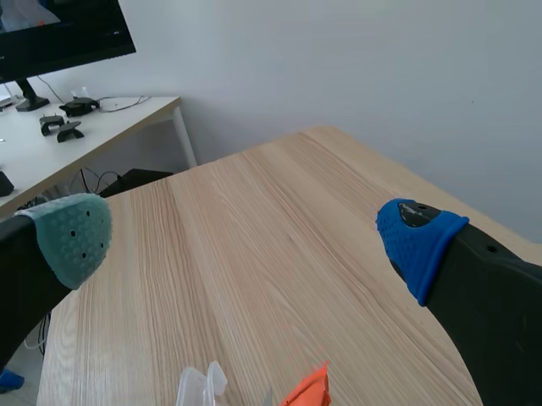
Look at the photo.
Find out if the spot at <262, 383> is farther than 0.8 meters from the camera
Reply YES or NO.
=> NO.
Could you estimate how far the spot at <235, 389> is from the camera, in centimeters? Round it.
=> About 33 centimeters.
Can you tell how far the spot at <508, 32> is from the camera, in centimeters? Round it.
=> About 66 centimeters.
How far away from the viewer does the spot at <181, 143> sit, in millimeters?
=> About 1313 millimeters.
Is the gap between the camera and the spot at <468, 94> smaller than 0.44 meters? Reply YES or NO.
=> NO.
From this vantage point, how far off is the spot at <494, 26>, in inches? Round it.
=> About 26 inches.
